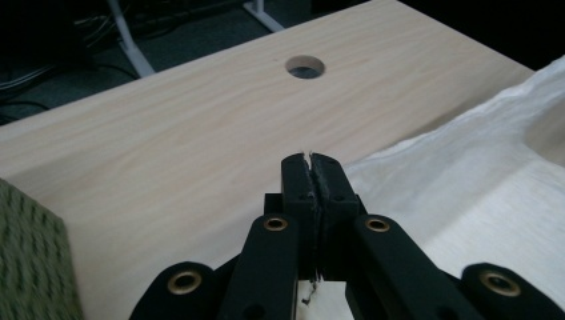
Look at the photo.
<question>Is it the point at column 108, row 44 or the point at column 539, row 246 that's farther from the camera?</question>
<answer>The point at column 108, row 44.</answer>
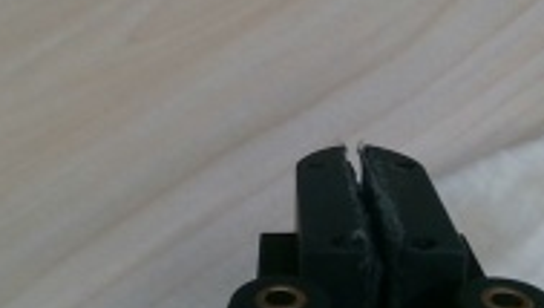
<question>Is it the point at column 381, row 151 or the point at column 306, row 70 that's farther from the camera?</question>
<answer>The point at column 306, row 70.</answer>
